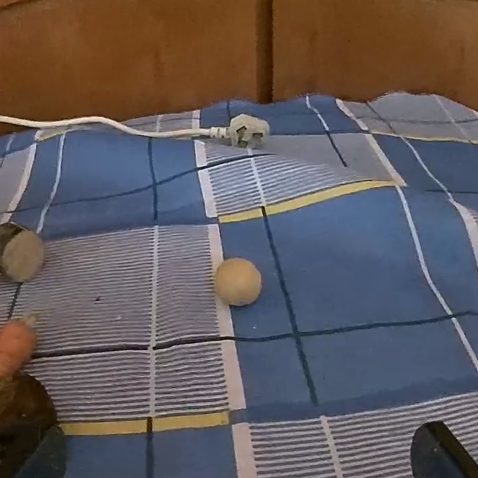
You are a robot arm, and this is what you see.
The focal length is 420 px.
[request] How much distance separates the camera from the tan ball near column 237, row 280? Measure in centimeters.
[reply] Roughly 23.0 centimeters.
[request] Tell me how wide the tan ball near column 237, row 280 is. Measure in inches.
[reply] 1.0 inches wide.
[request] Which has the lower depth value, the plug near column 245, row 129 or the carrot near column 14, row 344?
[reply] The carrot sits closer.
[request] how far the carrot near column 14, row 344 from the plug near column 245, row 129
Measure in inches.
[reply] I'd say 10.5 inches.
